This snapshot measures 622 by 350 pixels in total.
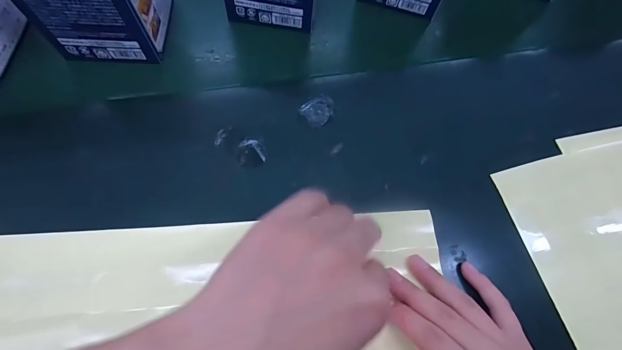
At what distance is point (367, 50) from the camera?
15.61 inches

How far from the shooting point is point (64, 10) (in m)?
0.234

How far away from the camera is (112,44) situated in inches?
10.49

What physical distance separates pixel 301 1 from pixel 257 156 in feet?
0.474

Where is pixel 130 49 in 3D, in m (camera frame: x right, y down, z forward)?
(-0.152, -0.106, 0.271)

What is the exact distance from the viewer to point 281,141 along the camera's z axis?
26.8 centimetres

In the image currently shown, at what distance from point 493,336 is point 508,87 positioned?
0.286 meters

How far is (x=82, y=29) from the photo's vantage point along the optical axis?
25.0 cm

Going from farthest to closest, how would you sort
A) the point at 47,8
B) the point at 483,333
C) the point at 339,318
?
the point at 47,8 → the point at 483,333 → the point at 339,318

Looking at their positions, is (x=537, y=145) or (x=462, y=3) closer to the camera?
(x=537, y=145)

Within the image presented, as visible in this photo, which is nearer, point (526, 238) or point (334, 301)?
point (334, 301)

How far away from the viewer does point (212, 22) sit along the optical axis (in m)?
0.358

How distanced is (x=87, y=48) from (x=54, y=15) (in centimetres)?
3.4

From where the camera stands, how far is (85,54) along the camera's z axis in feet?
0.899

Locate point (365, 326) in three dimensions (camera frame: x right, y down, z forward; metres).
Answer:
(0.021, 0.058, 0.124)

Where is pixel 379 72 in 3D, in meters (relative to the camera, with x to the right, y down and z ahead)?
(0.089, -0.134, 0.421)

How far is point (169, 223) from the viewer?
0.378 metres

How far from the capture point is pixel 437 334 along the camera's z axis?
192 mm

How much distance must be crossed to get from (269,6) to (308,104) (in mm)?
99

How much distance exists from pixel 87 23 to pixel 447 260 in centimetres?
32.5

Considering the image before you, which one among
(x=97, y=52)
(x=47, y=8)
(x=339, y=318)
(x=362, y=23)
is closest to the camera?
(x=339, y=318)

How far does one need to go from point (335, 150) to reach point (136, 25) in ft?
0.599

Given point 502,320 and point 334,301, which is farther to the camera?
point 502,320
